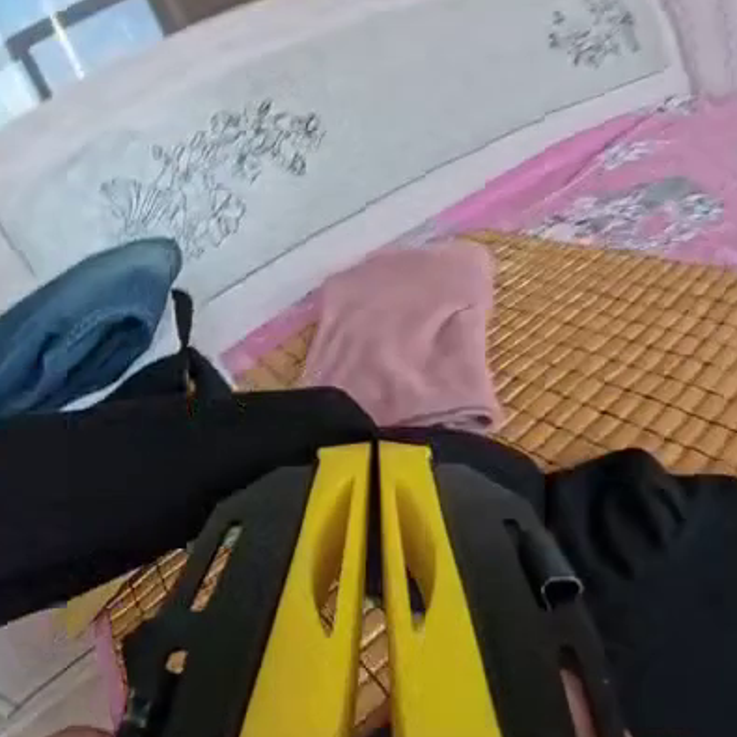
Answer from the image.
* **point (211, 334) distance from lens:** 89.3 cm
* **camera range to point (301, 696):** 6.0 cm
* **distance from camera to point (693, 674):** 22.8 cm
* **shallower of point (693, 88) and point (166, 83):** Point (166, 83)
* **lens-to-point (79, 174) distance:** 75.6 cm
